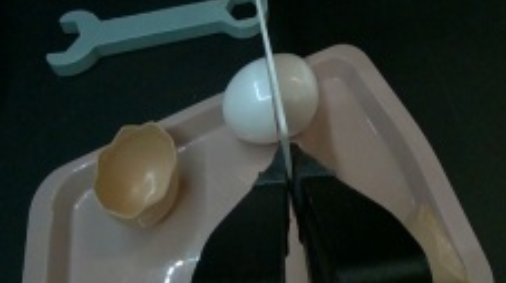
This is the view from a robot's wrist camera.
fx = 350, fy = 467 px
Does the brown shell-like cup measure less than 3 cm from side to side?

no

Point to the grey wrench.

(157, 27)

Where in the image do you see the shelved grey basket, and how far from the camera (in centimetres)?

The camera can't see the shelved grey basket from here.

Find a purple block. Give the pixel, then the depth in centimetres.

The camera can't see the purple block from here.

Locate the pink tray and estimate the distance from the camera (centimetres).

(391, 150), 20.8 cm

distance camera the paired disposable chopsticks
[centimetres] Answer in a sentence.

I can't tell, because I don't see any paired disposable chopsticks.

